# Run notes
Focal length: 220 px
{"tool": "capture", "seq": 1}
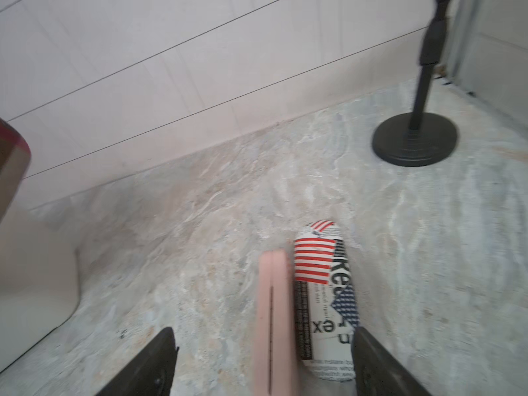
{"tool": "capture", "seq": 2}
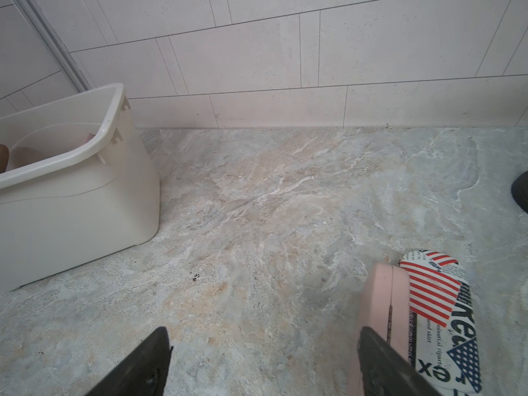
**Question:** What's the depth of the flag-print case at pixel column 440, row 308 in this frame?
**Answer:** ~0.212 m

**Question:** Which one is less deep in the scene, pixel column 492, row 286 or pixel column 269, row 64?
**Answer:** pixel column 492, row 286

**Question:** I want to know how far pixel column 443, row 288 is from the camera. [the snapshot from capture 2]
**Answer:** ~0.223 m

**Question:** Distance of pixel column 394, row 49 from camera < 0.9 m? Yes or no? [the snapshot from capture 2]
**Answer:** yes

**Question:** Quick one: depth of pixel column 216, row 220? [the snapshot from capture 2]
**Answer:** ~0.388 m

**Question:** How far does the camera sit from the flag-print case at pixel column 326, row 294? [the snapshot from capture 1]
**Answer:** ~0.221 m

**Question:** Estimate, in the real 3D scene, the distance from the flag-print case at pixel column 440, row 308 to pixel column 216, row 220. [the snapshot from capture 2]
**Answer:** ~0.314 m

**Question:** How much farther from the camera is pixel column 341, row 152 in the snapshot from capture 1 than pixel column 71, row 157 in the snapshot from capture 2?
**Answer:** 0.174 m

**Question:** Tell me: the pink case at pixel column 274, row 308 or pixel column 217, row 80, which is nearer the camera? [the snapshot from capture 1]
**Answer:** the pink case at pixel column 274, row 308

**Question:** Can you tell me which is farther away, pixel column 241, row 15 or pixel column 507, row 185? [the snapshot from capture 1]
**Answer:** pixel column 241, row 15

